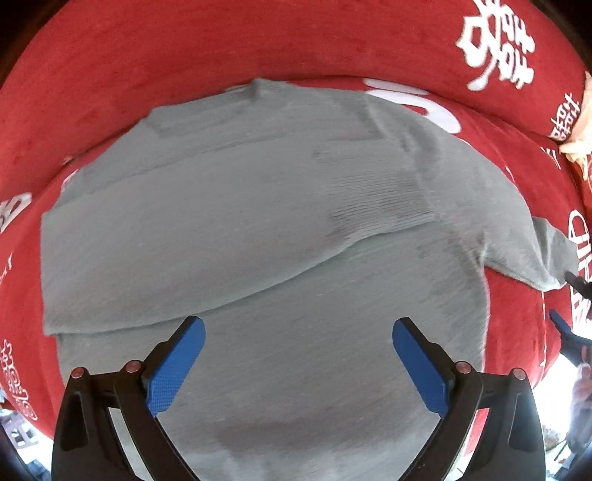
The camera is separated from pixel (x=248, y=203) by 18.8 cm.
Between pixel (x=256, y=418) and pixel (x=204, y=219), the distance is 17.1 cm.
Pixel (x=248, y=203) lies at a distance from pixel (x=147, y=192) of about 11.3 cm.
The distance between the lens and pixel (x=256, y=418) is 14.0 cm.
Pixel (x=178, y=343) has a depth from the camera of 8.0 cm.
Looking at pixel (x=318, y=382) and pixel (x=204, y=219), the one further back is pixel (x=204, y=219).
